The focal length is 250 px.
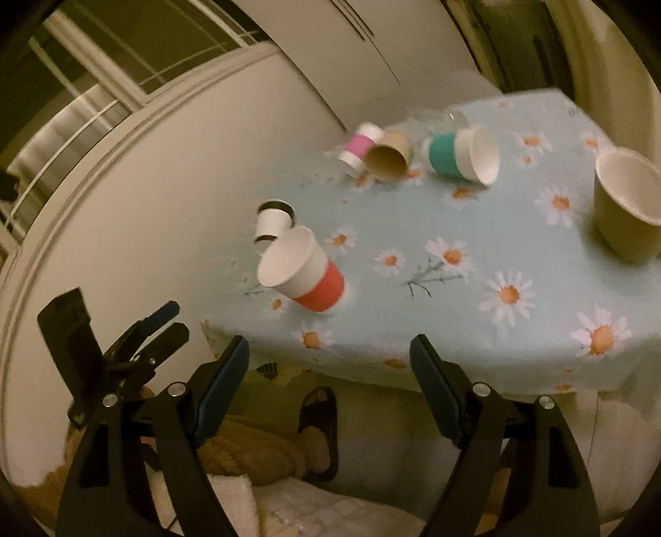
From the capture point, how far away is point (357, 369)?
0.972 feet

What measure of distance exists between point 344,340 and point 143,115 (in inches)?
39.52

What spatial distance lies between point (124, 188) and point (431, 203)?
0.87 metres

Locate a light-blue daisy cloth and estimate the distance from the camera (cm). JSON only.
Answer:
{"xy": [475, 231], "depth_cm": 23.8}

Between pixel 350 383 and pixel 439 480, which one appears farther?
pixel 350 383

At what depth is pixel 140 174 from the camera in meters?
0.64

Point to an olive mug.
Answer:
[629, 204]

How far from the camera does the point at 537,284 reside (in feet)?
0.55

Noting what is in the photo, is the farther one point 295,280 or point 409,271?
point 409,271

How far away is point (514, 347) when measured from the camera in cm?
15.6

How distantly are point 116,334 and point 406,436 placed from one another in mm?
871

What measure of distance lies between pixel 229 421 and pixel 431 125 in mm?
618

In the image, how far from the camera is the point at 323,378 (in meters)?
0.74

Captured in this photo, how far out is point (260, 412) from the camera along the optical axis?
0.78 m

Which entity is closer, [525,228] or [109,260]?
[525,228]

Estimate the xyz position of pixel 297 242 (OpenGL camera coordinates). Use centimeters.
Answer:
(-3.2, 3.4, -26.7)

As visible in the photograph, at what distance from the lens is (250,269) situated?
49.5 cm

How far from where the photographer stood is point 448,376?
0.08 metres

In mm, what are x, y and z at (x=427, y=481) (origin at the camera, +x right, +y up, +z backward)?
(227, -469, -400)
